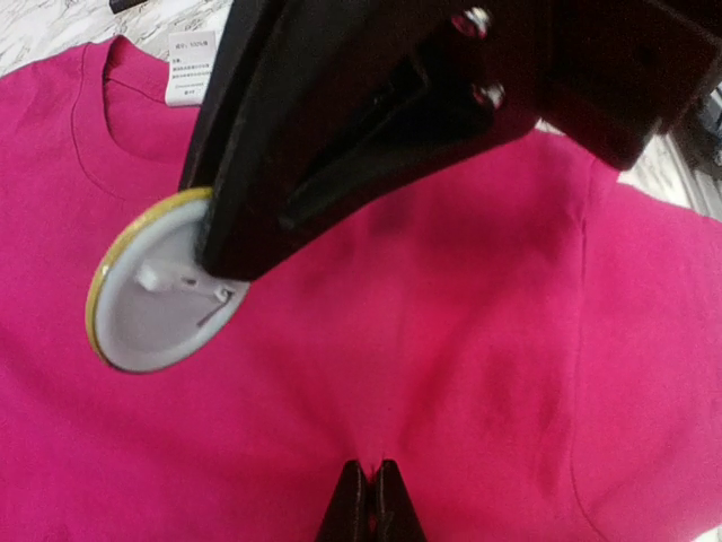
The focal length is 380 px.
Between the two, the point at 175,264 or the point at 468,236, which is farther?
the point at 468,236

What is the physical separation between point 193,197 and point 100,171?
124mm

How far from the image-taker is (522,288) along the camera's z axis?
0.127 m

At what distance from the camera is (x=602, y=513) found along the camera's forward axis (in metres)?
0.101

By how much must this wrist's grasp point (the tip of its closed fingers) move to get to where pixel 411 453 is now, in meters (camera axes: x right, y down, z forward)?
(0.012, 0.000, 0.014)

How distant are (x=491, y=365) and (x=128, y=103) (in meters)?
0.201

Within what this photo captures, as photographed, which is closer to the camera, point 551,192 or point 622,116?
point 622,116

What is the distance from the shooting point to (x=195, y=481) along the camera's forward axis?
98 mm

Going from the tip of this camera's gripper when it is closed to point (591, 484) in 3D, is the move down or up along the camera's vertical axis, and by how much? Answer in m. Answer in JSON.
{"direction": "down", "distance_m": 0.020}

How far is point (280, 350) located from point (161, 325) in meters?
0.051

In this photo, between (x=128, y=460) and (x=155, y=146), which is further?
(x=155, y=146)

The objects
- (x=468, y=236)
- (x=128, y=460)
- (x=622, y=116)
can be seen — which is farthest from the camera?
(x=468, y=236)

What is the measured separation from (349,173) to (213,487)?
9.8 centimetres

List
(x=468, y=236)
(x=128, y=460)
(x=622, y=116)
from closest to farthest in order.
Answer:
1. (x=622, y=116)
2. (x=128, y=460)
3. (x=468, y=236)

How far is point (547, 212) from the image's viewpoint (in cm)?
13.7

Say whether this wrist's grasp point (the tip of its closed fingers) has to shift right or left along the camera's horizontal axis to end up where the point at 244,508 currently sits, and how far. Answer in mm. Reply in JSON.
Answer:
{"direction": "left", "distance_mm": 38}

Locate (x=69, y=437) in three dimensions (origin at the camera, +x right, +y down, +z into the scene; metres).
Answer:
(-0.104, 0.055, 0.097)

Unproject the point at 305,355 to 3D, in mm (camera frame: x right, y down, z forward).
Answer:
(-20, 24, 117)

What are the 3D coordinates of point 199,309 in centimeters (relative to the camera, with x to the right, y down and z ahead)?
(-3.6, 0.7, 7.6)

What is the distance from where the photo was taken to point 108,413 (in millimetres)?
102

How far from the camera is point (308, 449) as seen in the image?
0.345ft

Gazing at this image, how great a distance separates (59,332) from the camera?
0.111m

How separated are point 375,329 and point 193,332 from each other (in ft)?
0.195

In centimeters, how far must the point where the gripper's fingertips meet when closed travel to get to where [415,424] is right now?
2.4

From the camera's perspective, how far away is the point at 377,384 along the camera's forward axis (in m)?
0.114

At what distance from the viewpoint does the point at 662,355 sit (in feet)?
0.419

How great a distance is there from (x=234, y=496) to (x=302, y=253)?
0.083 meters
